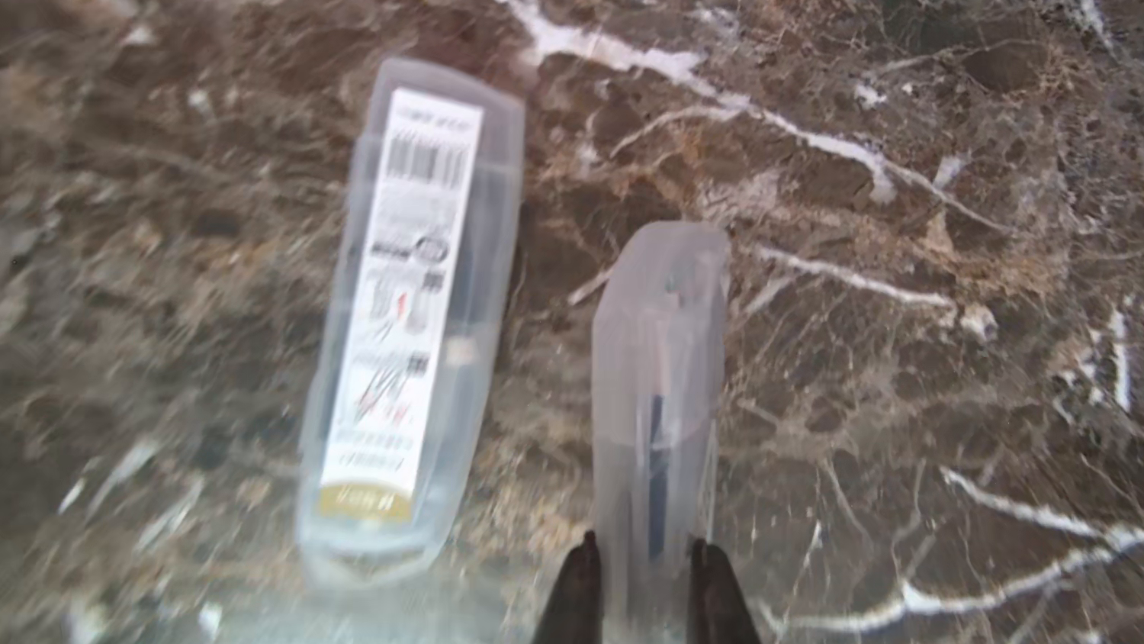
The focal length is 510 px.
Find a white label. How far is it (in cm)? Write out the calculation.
Location: (429, 140)
Opposite edges: (353, 300), (445, 317)
Size in the image = √((445 - 353)² + (317 - 300)²) = 94 px
True size ≈ 2.5 cm
Distance = focal length × true size / size in the image = 510 × 2.5 / 94 = 13.6 cm
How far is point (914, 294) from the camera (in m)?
0.20
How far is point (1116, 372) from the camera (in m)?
0.21
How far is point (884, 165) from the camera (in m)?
0.19
